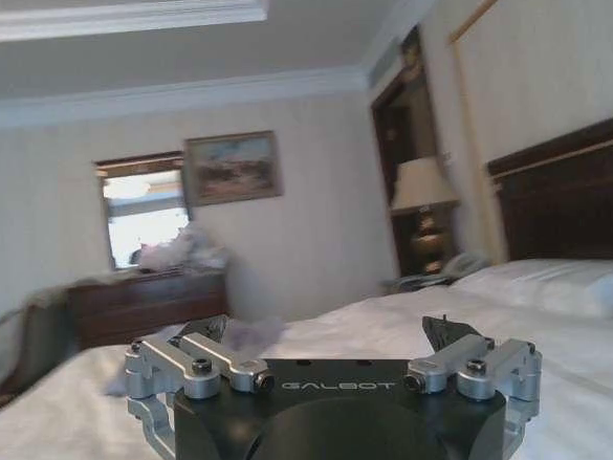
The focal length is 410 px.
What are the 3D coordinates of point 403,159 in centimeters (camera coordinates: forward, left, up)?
(373.5, -88.4, 63.9)

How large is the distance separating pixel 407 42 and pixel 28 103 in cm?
312.5

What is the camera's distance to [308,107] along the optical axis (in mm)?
3844

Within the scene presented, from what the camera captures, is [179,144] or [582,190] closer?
[582,190]

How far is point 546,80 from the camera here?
1.765 m

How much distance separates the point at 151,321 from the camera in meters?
3.064

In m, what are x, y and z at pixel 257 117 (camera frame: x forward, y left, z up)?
(3.766, 0.453, 1.031)

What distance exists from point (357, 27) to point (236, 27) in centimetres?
95.6

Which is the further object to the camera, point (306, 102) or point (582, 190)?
point (306, 102)

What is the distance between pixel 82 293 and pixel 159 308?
56.6cm

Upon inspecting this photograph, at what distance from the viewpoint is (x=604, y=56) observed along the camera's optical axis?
149.2cm

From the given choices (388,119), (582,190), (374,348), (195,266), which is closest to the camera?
(374,348)

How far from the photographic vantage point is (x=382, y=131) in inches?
150.56

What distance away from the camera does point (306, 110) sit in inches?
151.17

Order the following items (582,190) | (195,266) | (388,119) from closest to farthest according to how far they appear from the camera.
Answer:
(582,190) → (195,266) → (388,119)

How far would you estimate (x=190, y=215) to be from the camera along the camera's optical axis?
11.832ft

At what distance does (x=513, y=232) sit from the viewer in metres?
2.054

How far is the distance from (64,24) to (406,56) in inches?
90.18

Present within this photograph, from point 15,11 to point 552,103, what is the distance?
9.959ft

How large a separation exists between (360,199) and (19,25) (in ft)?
9.348

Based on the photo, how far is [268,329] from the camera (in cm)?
155.0

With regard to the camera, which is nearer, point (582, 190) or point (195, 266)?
point (582, 190)

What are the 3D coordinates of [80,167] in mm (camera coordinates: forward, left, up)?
(3506, 1952, 544)
